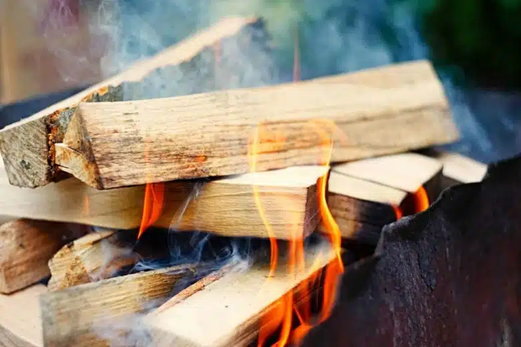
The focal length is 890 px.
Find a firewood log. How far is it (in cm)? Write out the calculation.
Position in the image: (238, 123)
Endpoints: (55, 146), (449, 113)
Apparent span = sqrt((449 - 55)^2 + (146 - 113)^2) = 395 px
Real span: about 31.0 cm
Distance from the camera = focal length * real span / apparent span = 890 * 31.0 / 395 = 69.8 cm
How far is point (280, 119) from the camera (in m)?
0.736
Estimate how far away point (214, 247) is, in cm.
69.5
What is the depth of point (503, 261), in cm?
69.6
